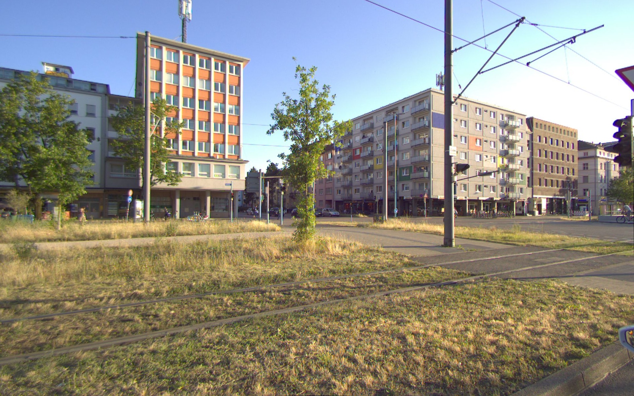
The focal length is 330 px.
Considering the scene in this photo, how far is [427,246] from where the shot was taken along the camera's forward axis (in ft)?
36.9

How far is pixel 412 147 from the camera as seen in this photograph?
58.5m

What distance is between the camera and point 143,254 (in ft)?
32.0

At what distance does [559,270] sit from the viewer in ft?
24.3

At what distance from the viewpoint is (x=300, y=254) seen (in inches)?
365

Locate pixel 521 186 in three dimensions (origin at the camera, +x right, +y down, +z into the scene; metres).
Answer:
(43.06, -2.90, 69.15)

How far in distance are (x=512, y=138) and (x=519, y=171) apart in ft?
24.8

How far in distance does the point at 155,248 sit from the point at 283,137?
18.2 ft

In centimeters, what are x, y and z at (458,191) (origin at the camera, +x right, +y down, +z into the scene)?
(2508, -148, 5864)

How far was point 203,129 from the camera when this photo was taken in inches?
1781

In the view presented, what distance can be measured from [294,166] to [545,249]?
899 centimetres

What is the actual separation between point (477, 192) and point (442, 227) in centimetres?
5560

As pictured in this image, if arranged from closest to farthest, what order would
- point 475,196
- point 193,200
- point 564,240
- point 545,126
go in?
point 564,240 → point 193,200 → point 475,196 → point 545,126

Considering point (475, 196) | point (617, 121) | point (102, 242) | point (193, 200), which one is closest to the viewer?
point (617, 121)

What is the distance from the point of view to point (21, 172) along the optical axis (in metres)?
33.8

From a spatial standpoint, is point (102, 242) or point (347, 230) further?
point (347, 230)

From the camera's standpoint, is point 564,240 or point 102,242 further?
point 564,240

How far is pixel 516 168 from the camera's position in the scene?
68.2 meters

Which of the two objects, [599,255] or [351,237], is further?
[351,237]

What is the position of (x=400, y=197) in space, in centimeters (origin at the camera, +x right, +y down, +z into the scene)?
(1533, -45, 6161)

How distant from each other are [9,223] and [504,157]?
245ft

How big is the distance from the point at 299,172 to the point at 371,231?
674 cm

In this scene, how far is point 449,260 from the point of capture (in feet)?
29.4
